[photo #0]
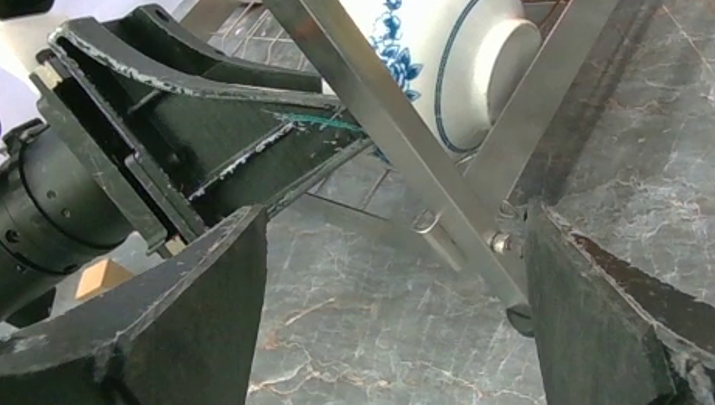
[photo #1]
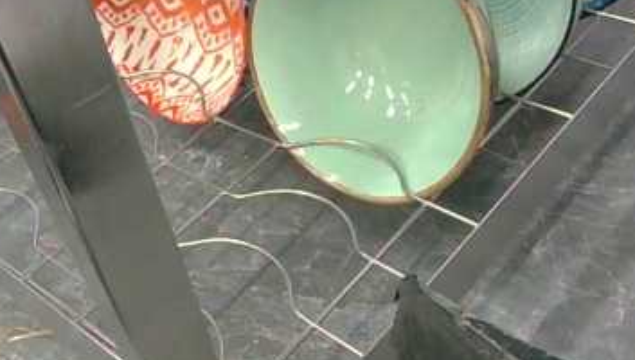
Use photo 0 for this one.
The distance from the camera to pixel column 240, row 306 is 12.7 cm.
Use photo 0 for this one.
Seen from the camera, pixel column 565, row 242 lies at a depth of 11.4 cm.
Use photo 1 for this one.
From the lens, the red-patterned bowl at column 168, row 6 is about 44.2 cm away.
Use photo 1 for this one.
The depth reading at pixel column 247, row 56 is 36.7 cm.
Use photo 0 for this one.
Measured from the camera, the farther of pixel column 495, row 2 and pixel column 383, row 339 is pixel column 383, row 339.
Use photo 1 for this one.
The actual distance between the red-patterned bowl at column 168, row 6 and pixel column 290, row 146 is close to 13.0 cm.
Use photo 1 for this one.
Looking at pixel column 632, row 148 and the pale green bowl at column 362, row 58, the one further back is pixel column 632, row 148.
